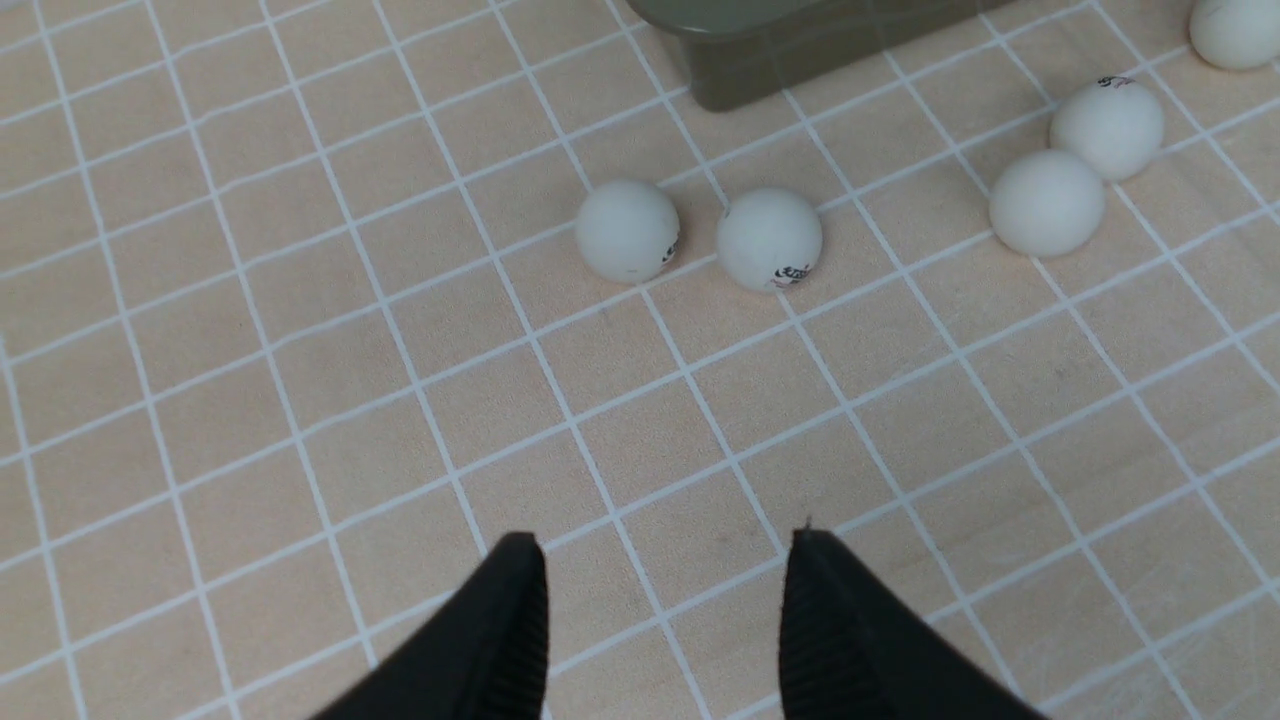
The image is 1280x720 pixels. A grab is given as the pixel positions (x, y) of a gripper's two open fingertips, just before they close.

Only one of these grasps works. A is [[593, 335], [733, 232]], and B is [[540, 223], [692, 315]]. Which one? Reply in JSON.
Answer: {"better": "B", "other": "slips"}

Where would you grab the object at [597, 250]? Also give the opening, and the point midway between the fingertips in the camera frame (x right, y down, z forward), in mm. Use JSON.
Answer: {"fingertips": [[562, 303], [693, 196]], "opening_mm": 70, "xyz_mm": [-6, -49, 356]}

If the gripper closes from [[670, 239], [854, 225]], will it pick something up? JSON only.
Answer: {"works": false, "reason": "blocked"}

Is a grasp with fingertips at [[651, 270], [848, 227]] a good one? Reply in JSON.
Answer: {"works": false, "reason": "blocked"}

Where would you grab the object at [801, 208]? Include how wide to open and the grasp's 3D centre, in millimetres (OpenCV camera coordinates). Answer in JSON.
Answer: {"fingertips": [[762, 339], [768, 184]], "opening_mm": 69, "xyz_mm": [48, -44, 352]}

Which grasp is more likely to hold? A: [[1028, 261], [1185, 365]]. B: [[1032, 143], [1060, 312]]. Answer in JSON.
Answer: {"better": "B", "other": "finger_hits_object"}

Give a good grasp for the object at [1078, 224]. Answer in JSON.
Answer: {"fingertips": [[962, 184], [1105, 265]]}

